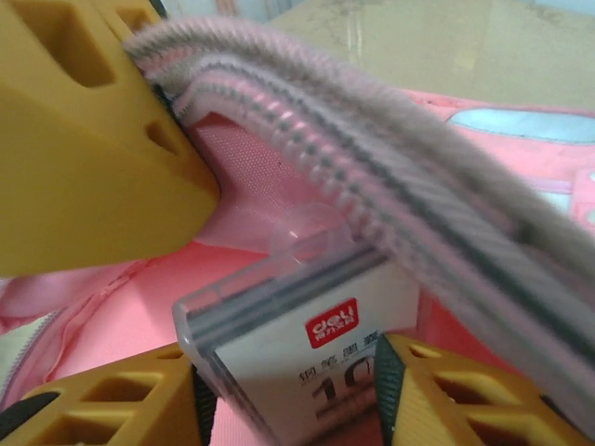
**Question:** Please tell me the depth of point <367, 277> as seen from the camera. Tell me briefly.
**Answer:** The estimated depth of point <367, 277> from the camera is 7.8 centimeters.

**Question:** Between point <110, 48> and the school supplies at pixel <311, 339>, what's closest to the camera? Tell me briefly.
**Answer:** Of point <110, 48> and the school supplies at pixel <311, 339>, the camera is closer to point <110, 48>.

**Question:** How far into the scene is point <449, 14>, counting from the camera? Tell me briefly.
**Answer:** The distance between the lens and point <449, 14> is 47.4 centimeters.

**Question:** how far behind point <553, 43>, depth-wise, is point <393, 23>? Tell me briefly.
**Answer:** Point <393, 23> is more remote from the camera than point <553, 43> by 8.9 centimeters.

